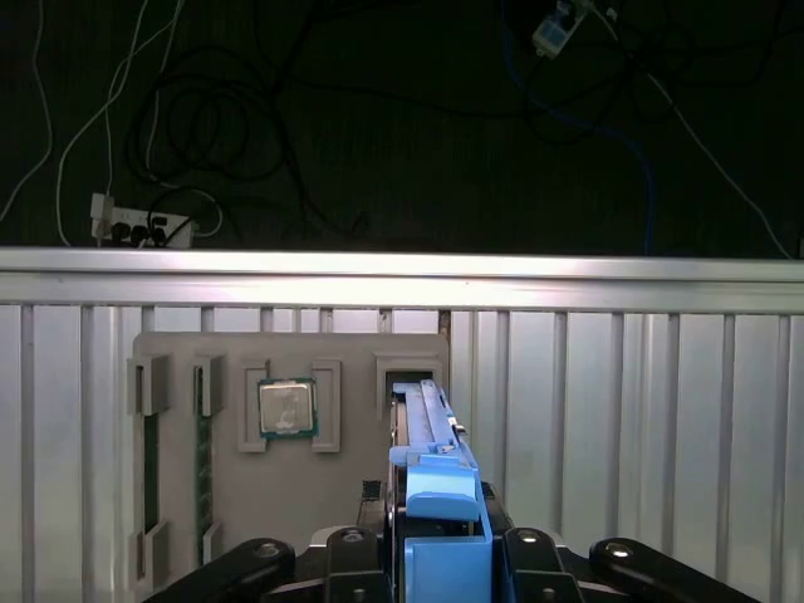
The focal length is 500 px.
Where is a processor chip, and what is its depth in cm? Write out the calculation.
Pixel: (285, 398)
Opposite edges: (286, 380), (288, 436)
Size in the image = sqrt((288 - 286)^2 + (436 - 380)^2) = 56 px
Actual size ≈ 3.6 cm
Depth = focal length * actual size / size in the image = 500 * 3.6 / 56 = 32.1 cm
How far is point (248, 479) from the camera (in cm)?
32.6
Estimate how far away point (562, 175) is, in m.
1.183
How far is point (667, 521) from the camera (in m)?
0.347
